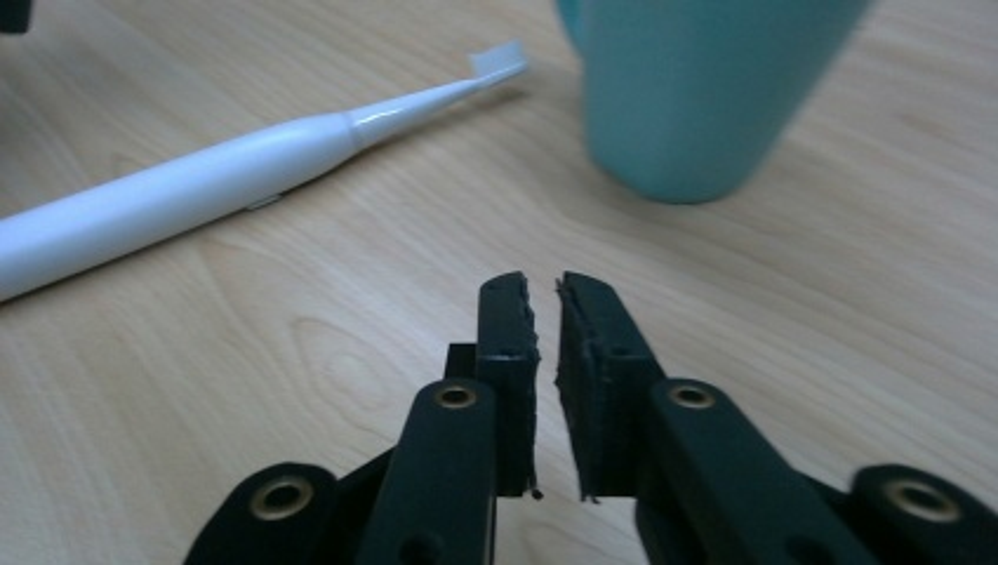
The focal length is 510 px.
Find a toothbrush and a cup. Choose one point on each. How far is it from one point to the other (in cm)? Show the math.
Toothbrush: pixel (88, 229), depth ≈ 17.4 cm
Cup: pixel (704, 67), depth ≈ 14.1 cm
Offset across the image ≈ 20.2 cm
Depth offset = 17.4 - 14.1 = 3.3 cm
Distance = sqrt(offset across the image^2 + depth offset^2) = sqrt(20.2^2 + 3.3^2) = 20.5 cm
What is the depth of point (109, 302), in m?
0.179
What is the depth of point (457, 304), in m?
0.172
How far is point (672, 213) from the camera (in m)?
0.190
